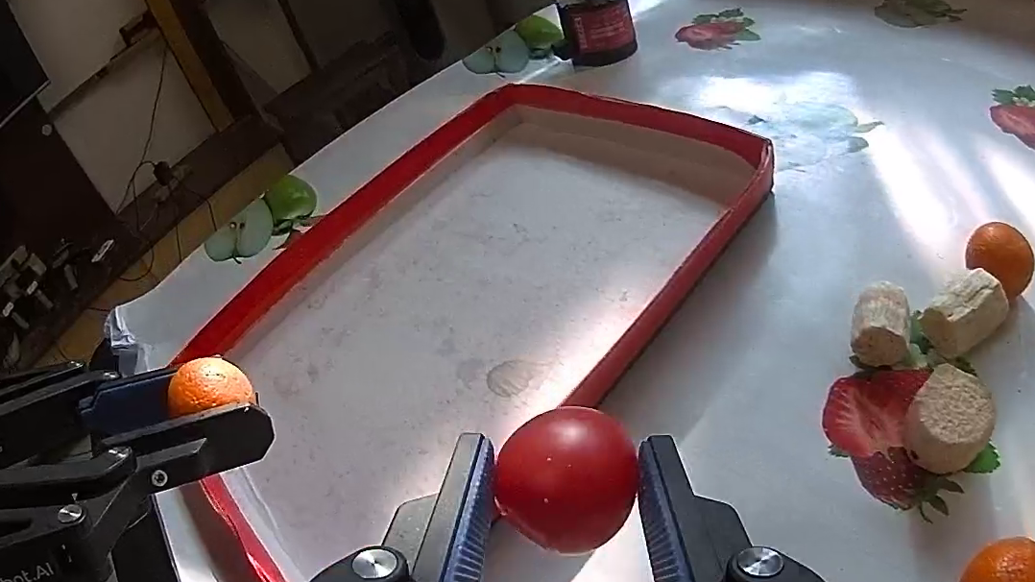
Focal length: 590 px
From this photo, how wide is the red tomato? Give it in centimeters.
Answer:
A gripper closing on the red tomato needs an opening of about 3.0 cm.
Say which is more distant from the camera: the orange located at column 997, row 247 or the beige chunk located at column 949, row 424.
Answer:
Of the orange located at column 997, row 247 and the beige chunk located at column 949, row 424, the one with the larger depth is the orange.
